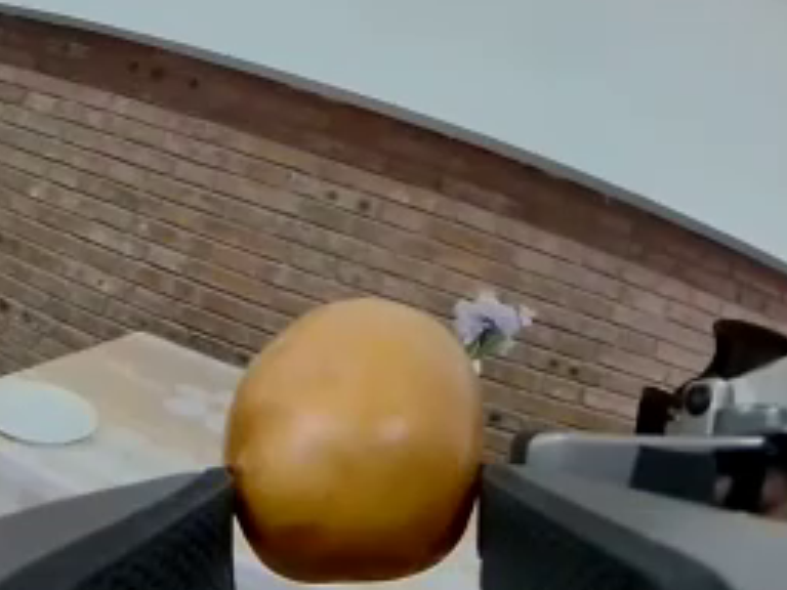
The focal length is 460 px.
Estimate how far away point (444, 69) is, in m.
1.052
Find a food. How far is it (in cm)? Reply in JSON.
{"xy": [355, 437], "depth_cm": 10.6}
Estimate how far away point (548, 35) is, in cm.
105.5
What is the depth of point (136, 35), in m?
1.066
